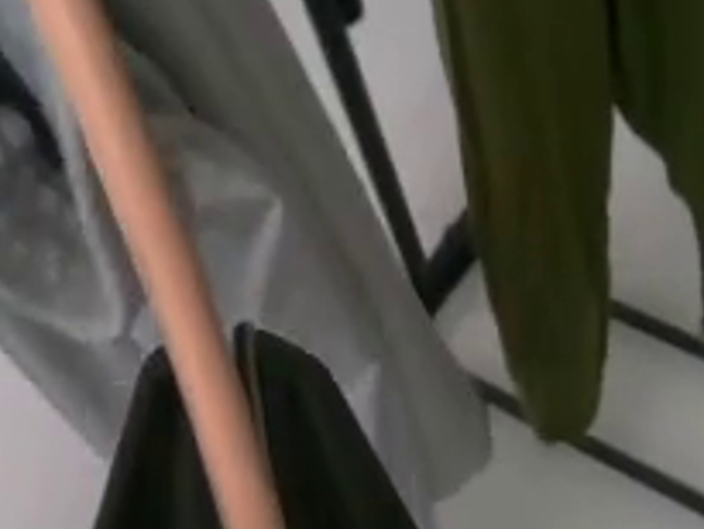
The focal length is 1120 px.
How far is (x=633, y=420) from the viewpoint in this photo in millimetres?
1205

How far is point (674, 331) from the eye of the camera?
1241mm

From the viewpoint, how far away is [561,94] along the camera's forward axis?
1.858 feet

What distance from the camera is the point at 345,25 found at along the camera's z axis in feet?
2.96

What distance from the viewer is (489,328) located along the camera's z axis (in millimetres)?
1301

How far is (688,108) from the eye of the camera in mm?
565

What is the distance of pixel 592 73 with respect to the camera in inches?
22.19

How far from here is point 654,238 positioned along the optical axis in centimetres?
131.1
